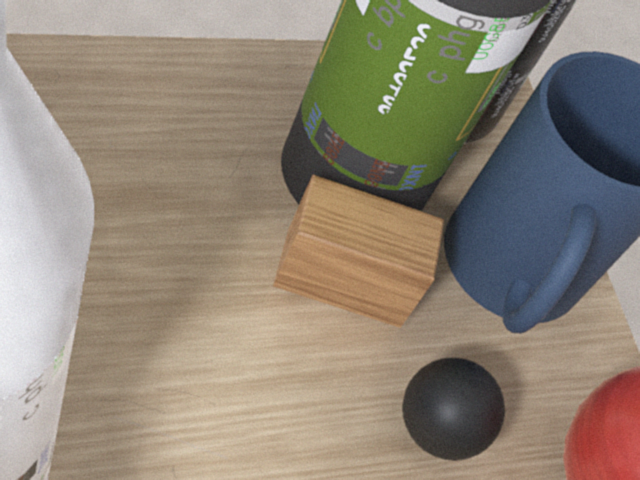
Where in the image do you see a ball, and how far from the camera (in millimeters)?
[453, 408], 429 millimeters

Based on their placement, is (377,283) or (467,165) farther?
(467,165)

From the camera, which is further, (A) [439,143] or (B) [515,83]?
(B) [515,83]

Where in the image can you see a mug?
[554,194]

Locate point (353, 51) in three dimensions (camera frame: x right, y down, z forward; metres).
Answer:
(0.013, -0.076, 0.433)

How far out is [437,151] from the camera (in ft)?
1.520

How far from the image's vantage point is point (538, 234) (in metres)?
0.459

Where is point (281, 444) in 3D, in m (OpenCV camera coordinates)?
(-0.016, 0.084, 0.444)

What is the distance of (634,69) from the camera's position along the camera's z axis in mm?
466

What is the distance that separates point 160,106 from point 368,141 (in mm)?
120

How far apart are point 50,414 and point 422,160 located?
0.705ft

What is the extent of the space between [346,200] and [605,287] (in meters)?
0.156

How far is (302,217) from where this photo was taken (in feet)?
1.486

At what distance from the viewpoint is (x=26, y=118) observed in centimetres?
22.1

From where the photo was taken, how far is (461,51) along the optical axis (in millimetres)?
407

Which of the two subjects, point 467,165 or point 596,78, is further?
point 467,165

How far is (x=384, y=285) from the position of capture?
0.465 metres

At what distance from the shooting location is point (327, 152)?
0.477 meters

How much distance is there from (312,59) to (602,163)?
161mm
